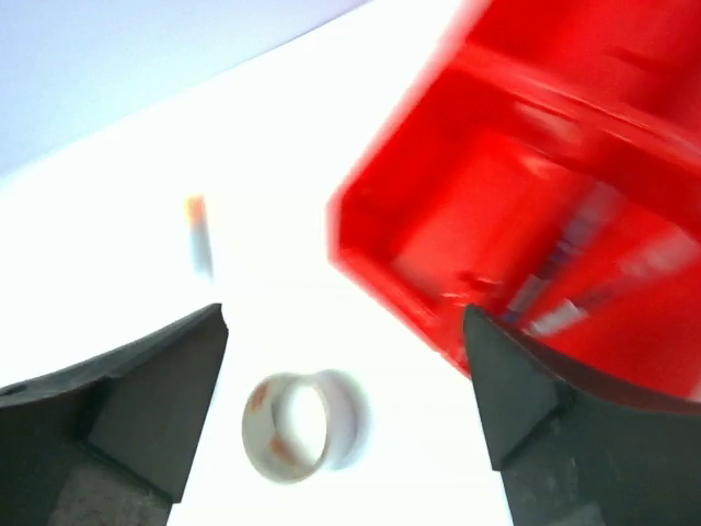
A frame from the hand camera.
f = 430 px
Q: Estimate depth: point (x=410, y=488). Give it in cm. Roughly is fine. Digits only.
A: 32
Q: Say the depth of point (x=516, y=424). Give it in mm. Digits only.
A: 98
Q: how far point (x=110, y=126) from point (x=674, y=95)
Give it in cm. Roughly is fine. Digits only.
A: 62
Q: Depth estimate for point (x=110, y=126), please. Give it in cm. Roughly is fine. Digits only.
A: 57
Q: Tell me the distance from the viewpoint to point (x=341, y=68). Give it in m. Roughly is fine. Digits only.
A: 0.44
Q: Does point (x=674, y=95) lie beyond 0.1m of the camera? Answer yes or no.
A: Yes
